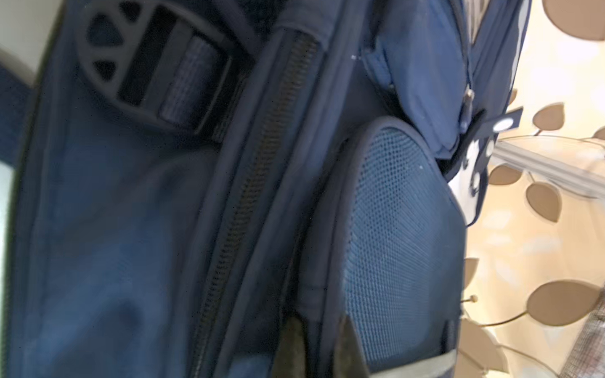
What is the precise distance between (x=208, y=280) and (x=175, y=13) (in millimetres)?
68

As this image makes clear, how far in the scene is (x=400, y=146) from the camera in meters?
0.113

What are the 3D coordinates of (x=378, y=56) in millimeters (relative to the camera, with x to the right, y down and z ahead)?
(26, -42, 92)

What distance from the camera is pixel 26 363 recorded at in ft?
0.287

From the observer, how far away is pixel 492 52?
197 millimetres

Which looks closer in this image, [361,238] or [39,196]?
[39,196]

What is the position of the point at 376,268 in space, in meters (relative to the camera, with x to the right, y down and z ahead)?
(0.032, 0.031, 0.119)

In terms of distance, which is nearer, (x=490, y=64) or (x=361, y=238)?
(x=361, y=238)

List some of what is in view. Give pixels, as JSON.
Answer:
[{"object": "mesh side pocket", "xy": [393, 235]}]

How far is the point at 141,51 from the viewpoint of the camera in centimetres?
6.9

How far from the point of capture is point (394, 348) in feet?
0.471

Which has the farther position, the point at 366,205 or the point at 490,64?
the point at 490,64

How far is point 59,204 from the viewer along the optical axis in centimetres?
7.9

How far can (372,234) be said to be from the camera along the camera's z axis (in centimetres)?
11.2

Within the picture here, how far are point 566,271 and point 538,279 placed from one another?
0.057 metres

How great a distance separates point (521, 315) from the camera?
2.047 feet

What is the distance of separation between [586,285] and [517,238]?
147mm

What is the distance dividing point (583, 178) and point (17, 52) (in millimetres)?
899
